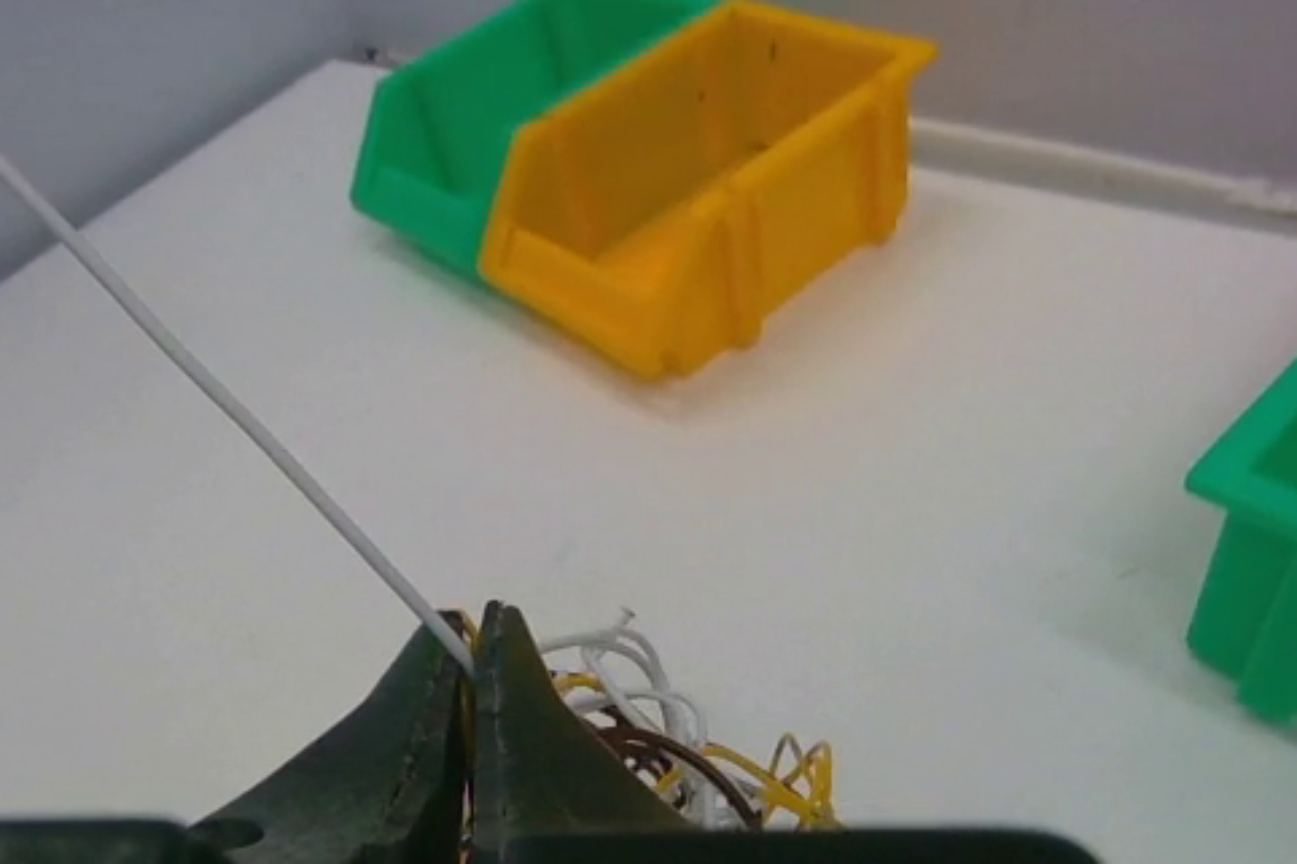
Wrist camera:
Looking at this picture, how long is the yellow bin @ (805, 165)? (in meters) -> ~0.200 m
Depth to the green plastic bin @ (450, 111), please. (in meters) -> ~0.588 m
